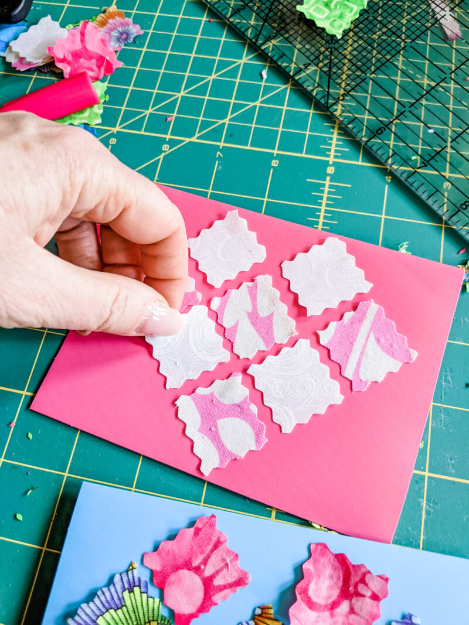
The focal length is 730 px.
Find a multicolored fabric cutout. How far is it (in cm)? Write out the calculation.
Position in the image: (221, 423)
Endpoints: (213, 383), (225, 465)
Apparent span = sqrt((225 - 213)**2 + (465 - 383)**2) = 83 px
Physical span ~ 3.1 cm
Distance = focal length * physical span / apparent span = 730 * 3.1 / 83 = 27.3 cm
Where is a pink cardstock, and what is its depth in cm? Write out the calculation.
Position in the image: (319, 450)
Endpoints: (41, 388), (432, 388)
Apparent span = 432 - 41 = 391 px
Physical span ~ 14.8 cm
Distance = focal length * physical span / apparent span = 730 * 14.8 / 391 = 27.6 cm
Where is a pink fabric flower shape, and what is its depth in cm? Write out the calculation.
Position in the image: (84, 53)
Endpoints: (48, 47), (122, 64)
Apparent span = sqrt((122 - 48)**2 + (64 - 47)**2) = 76 px
Physical span ~ 3.5 cm
Distance = focal length * physical span / apparent span = 730 * 3.5 / 76 = 33.6 cm
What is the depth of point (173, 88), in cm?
34.0
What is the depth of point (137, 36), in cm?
35.4
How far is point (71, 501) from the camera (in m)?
0.272
